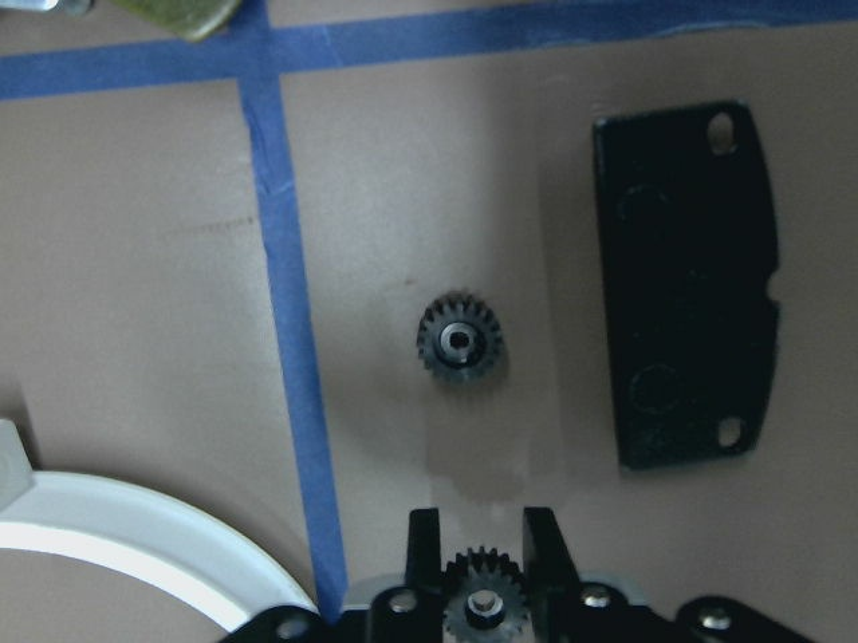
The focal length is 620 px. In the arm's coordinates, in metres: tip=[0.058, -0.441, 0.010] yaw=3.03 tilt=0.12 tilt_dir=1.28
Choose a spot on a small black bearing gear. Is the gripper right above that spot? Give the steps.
Small black bearing gear: pixel (480, 599)
Where the gripper would land: (480, 546)
Gap right in the picture ≈ -0.001 m
Gap up in the picture ≈ -0.008 m
Picture right, in the arm's axes = (cos(yaw), sin(yaw)) = (cos(3.03), sin(3.03)) = (-0.994, 0.111)
Picture up, in the arm's axes = (-sin(yaw), cos(yaw)) = (-0.111, -0.994)
Move = gap right · picture right + gap up · picture up = -0.001 · (-0.994, 0.111) + (-0.008) · (-0.111, -0.994) = (0.002, 0.008) m
New position = tip + move = (0.058, -0.441) + (0.002, 0.008) = (0.060, -0.433) m
Distance to move = √(0.002² + 0.008²) = 0.008 m
Lined up (within 0.02 m)? 0.008 < 0.02, so yes
